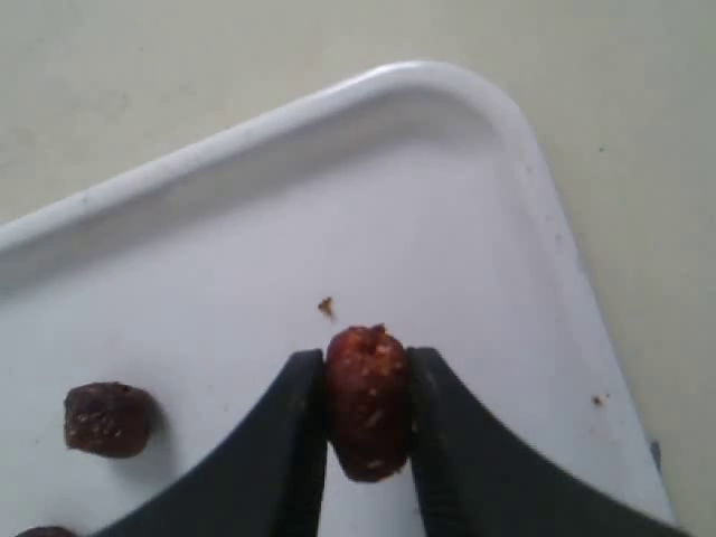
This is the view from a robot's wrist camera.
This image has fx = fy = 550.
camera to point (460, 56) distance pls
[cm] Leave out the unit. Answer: 14.1
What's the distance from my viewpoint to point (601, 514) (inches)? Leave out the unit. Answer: 2.4
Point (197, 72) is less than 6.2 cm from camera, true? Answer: No
